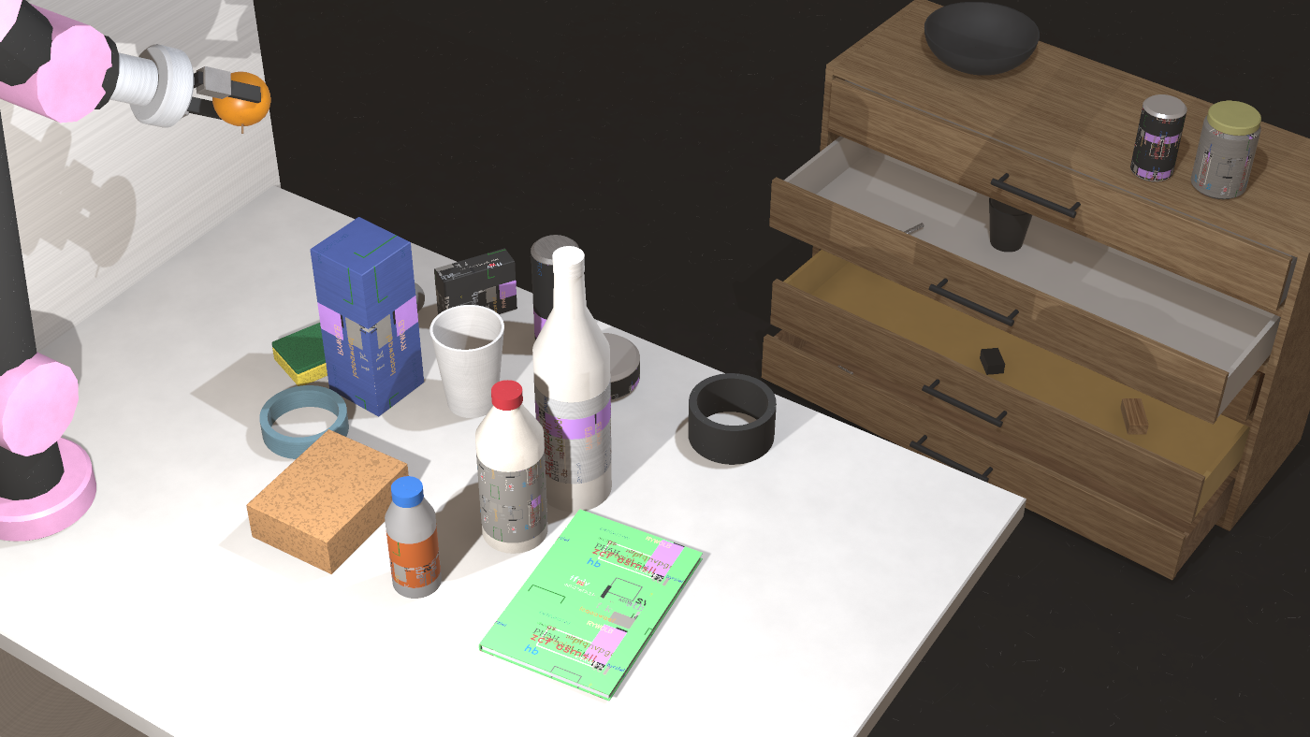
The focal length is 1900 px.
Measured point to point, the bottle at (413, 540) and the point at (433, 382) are 1.1 ft apart.
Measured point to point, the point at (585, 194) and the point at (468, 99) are 1.5 ft apart.
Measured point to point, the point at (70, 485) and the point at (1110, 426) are 6.1 ft apart.
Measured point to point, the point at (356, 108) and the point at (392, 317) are 7.4 ft apart.
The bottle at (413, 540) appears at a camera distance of 5.9 ft.
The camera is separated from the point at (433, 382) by 6.9 ft.
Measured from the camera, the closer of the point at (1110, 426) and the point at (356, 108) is the point at (1110, 426).
